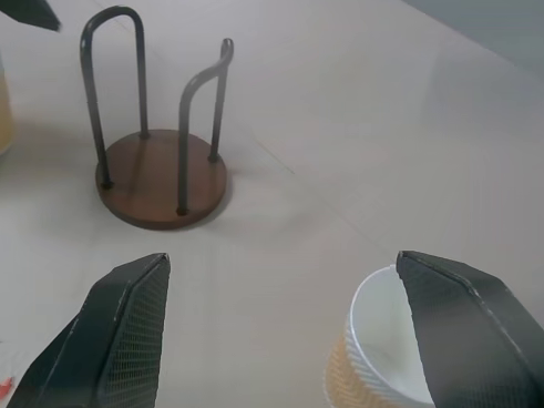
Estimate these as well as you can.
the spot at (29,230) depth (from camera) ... 302 mm.
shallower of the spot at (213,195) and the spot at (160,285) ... The spot at (160,285).
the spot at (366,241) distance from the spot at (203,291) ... 140 mm.
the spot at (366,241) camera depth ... 357 mm.
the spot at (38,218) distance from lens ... 309 mm.
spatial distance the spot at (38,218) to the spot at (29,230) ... 11 mm.
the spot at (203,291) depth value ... 299 mm.
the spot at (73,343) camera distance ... 63 mm.
